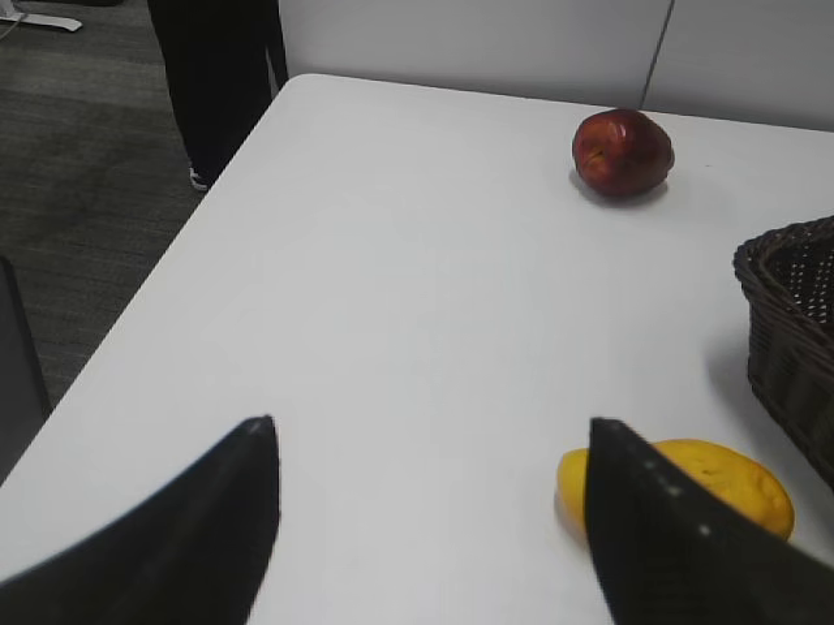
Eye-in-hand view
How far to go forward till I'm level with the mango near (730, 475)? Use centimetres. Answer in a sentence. Along the tool axis, the mango near (730, 475) sits beyond the tool tip by 18.2 cm.
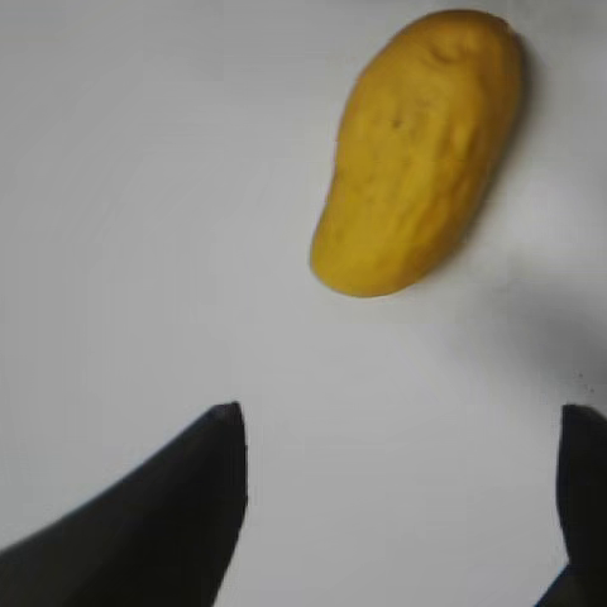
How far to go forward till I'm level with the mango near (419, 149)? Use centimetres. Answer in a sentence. Along the tool axis, the mango near (419, 149) sits beyond the tool tip by 13.4 cm.
